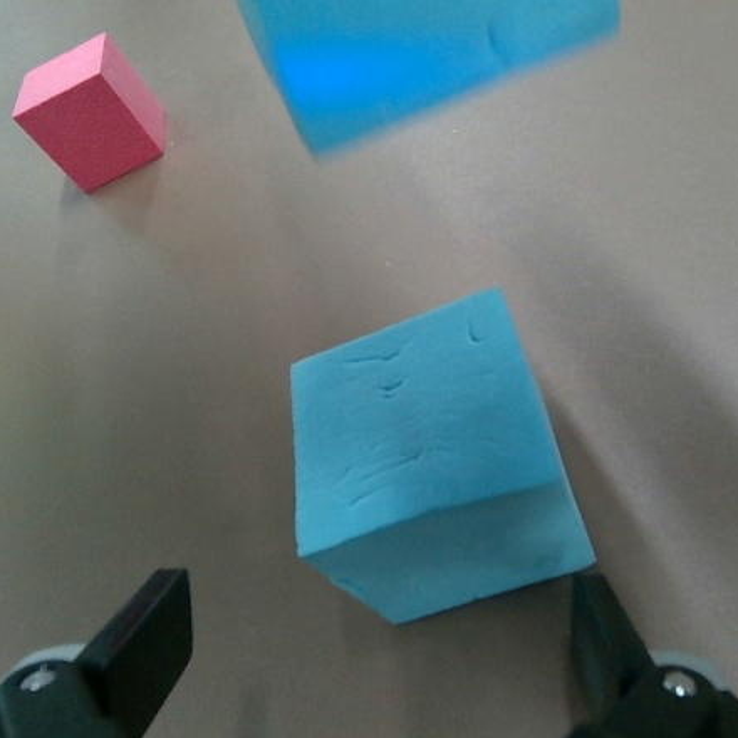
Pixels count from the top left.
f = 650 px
How far forward until the jaws are level with the top block at (88, 109)? Give it in inches.
Answer:
9.8
Tell me the end-effector-frame translation to the blue block at (435, 504). Give it in inches.
Answer:
right 0.5 / up 1.1 / back 0.5
how do i move the hand so it points straight at the top block at (88, 109), left/right and up/down
Give it in inches.
Answer:
left 7.6 / up 7.0
